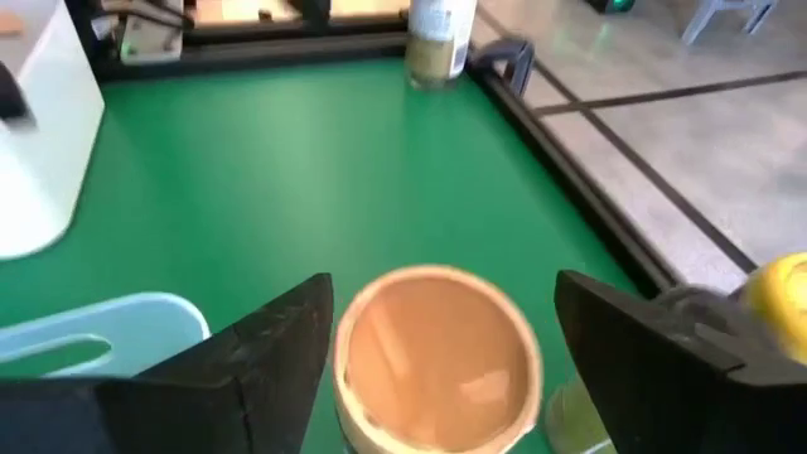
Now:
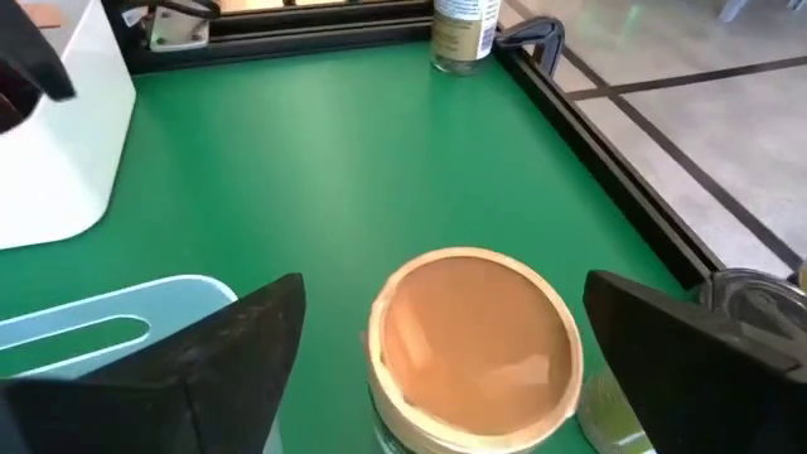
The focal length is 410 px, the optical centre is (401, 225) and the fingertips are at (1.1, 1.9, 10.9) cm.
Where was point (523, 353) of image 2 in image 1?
[485, 370]
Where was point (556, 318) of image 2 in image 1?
[516, 336]
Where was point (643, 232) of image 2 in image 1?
[605, 247]
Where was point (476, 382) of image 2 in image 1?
[438, 400]
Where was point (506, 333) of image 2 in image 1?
[468, 351]
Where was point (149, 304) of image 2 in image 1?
[110, 323]
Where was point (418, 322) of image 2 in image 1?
[381, 341]
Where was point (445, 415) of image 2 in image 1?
[408, 433]
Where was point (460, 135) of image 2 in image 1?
[434, 150]
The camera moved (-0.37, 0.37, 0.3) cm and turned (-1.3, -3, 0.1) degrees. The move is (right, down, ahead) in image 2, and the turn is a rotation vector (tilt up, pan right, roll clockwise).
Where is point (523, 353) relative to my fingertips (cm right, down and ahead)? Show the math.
In image 1: (485, 370)
Lens distortion: small
Corrected for the turn = (485, 370) rotated by (1.3, 3, -0.1) degrees = (507, 361)
Shift in x = 507 - 523 = -16 px
Pixels from centre = 507 - 401 = 106 px
Depth = (focal length * move right - pixels from centre * move ahead) / shift = (410 * (-0.37) - 106 * 0.3) / (-16) = (-151.7 - 31.8) / (-16) = -183.5 / (-16) = 11.5 cm
Right of the camera = (x - centre x) * depth / focal length = (523 - 401) * 11.5 / 410 = 3.4 cm
Down from the camera = (y - centre y) * depth / focal length = (353 - 225) * 11.5 / 410 = 3.6 cm
Offset = (right, down, depth) - fingertips = (3.4, 3.6, 11.5) - (1.1, 1.9, 10.9) = (2.3, 1.7, 0.6) cm
Between the fingers? no
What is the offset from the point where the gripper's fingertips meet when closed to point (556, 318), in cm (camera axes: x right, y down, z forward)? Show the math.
In image 1: (516, 336)
Lens distortion: small
Corrected for the turn = (516, 336) rotated by (1.3, 3, -0.1) degrees = (539, 328)
Shift in x = 539 - 556 = -17 px
Pixels from centre = 539 - 401 = 138 px
Depth = (focal length * move right - pixels from centre * move ahead) / shift = (410 * (-0.37) - 138 * 0.3) / (-17) = (-151.7 - 41.4) / (-17) = -193.1 / (-17) = 11.4 cm
Right of the camera = (x - centre x) * depth / focal length = (556 - 401) * 11.4 / 410 = 4.3 cm
Down from the camera = (y - centre y) * depth / focal length = (318 - 225) * 11.4 / 410 = 2.6 cm
Offset = (right, down, depth) - fingertips = (4.3, 2.6, 11.4) - (1.1, 1.9, 10.9) = (3.2, 0.7, 0.5) cm
Between the fingers? maybe
